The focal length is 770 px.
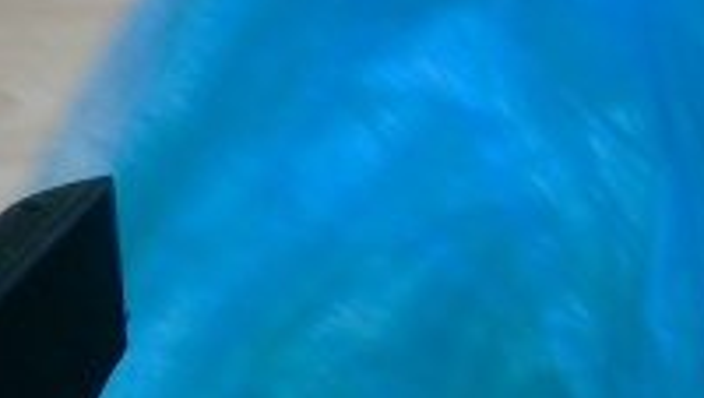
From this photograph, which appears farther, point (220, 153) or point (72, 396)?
point (220, 153)

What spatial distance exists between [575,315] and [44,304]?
0.11 metres

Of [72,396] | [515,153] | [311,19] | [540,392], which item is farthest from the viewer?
[311,19]

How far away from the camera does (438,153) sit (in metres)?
0.19

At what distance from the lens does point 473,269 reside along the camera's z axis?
17.0cm

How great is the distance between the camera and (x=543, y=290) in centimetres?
16.3

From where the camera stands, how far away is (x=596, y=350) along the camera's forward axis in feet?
0.51

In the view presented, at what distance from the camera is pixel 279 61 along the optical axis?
0.22 m

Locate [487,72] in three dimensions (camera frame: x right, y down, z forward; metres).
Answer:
(0.036, -0.033, 0.201)

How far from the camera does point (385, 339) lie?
0.539 ft

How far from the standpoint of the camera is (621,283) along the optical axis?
0.528ft

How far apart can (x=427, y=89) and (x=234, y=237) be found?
0.209 feet

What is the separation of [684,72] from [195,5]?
0.14 m

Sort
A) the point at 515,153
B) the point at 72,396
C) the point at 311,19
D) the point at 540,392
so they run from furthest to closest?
the point at 311,19 → the point at 515,153 → the point at 540,392 → the point at 72,396

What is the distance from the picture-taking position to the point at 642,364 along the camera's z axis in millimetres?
151

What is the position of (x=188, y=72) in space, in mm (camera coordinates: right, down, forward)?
(-48, -37, 224)

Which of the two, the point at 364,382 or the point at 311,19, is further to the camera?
the point at 311,19

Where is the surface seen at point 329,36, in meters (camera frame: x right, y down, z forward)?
(-0.007, -0.047, 0.221)

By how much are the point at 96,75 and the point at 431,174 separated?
112 mm

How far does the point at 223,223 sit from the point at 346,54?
0.201 ft

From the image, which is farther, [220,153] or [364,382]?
[220,153]

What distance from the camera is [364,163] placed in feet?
0.63

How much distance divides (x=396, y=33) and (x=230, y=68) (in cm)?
4.9
